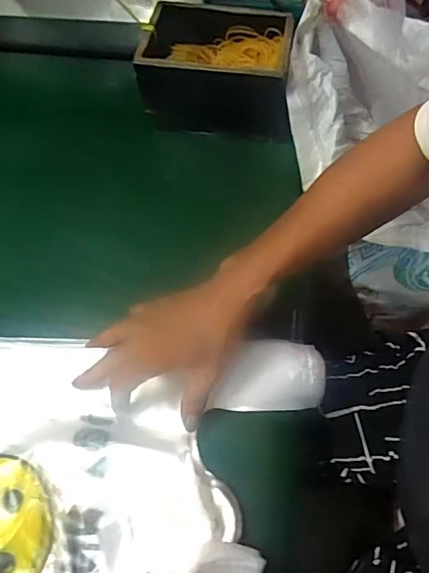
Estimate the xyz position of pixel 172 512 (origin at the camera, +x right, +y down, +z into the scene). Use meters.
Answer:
(-0.033, 0.184, 0.374)

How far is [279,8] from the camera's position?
54.6 cm

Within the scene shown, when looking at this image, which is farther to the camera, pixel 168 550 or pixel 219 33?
pixel 219 33

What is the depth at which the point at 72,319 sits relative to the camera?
0.471m

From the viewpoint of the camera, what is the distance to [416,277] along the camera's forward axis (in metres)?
0.619

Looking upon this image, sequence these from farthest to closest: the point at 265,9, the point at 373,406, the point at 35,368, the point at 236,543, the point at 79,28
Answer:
the point at 79,28 > the point at 265,9 > the point at 373,406 > the point at 35,368 > the point at 236,543

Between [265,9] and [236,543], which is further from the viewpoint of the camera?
[265,9]

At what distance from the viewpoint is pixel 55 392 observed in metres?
0.430

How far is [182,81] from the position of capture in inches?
20.43

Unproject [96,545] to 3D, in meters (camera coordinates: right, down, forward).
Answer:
(-0.092, 0.206, 0.370)

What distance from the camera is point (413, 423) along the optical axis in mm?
441

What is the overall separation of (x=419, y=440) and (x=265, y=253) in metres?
0.237

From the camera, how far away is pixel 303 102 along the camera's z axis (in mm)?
509

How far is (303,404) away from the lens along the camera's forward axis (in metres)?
0.424

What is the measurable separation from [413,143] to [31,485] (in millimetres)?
414

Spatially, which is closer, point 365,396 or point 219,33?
point 365,396

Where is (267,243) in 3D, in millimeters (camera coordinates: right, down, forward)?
(45, -36, 374)

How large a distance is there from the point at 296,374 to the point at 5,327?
0.298m

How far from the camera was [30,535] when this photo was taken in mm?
370

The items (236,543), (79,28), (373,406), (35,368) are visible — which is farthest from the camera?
(79,28)

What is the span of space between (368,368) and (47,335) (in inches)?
13.66

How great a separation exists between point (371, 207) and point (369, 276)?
1.030 ft

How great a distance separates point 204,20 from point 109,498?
53.3 centimetres
